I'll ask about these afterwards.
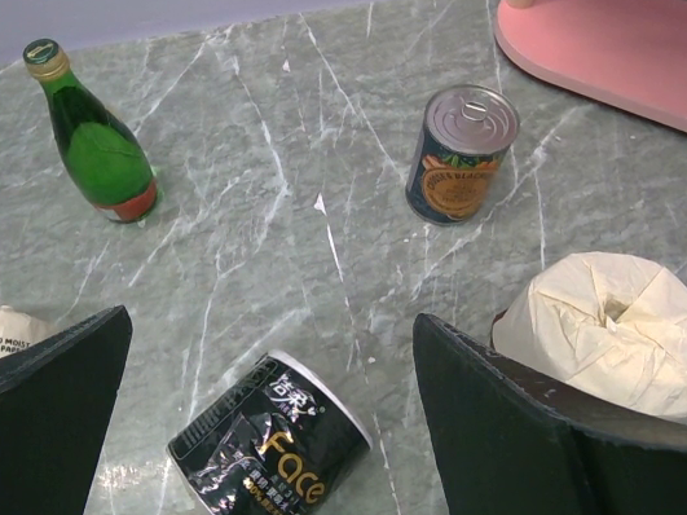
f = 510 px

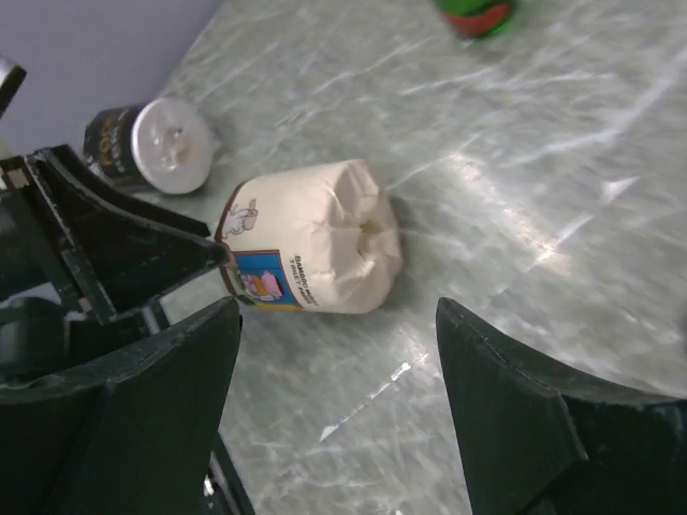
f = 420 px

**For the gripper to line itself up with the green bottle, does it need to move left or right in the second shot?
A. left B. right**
B

